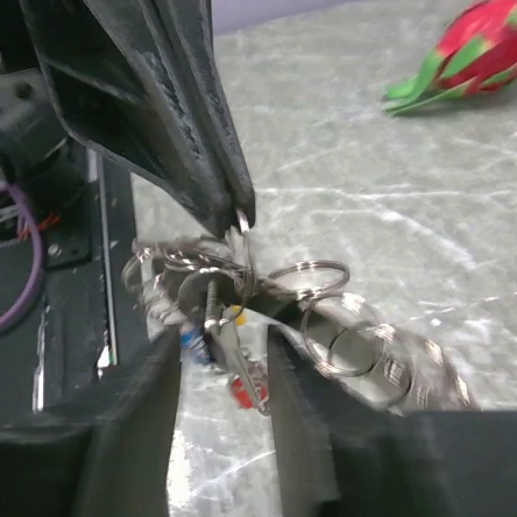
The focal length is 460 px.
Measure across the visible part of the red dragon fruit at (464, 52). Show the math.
Real size ≈ 8.6 cm
Edges: (444, 33), (499, 87)
Apparent size = √((499 − 444)² + (87 − 33)²) = 77 px
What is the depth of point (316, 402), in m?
0.084
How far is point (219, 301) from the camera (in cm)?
13.3
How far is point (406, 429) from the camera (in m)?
0.036
